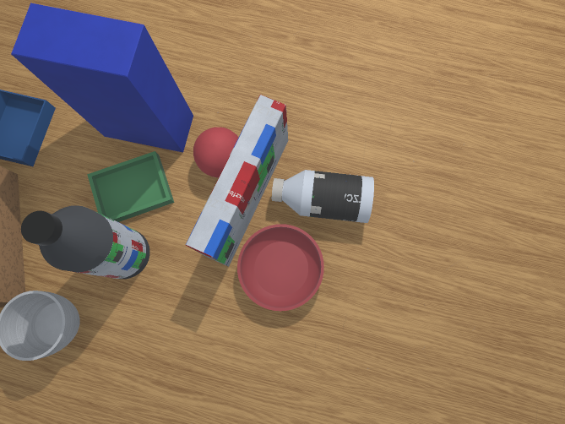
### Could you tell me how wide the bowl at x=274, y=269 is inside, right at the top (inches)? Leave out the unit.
4.0

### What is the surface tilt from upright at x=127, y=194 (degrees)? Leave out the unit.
90

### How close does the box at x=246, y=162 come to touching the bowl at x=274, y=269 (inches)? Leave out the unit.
0.4

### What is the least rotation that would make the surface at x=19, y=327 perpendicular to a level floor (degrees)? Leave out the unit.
12

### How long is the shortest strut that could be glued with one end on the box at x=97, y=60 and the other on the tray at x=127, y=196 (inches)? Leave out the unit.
0.4

